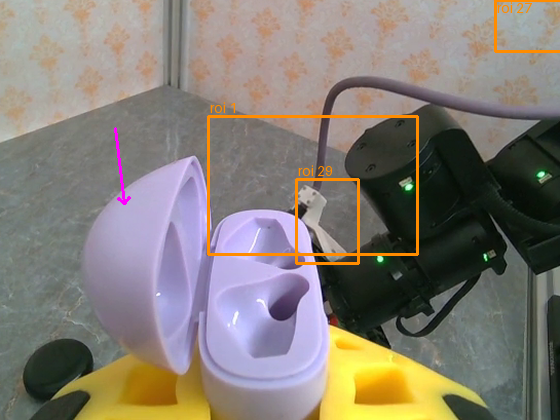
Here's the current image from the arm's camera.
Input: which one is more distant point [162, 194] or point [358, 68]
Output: point [358, 68]
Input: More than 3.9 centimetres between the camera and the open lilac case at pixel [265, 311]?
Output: yes
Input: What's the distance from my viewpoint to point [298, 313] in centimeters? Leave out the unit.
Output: 6.6
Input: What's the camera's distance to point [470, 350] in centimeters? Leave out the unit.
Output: 41.0
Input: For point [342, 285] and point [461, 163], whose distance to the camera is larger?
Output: point [342, 285]
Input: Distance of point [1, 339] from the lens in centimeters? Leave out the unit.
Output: 32.9
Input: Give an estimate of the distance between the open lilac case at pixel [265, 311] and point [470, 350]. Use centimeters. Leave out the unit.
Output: 40.7
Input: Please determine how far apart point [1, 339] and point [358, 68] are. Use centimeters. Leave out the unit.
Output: 61.7
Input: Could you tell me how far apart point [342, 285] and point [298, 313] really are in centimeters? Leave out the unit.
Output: 23.0
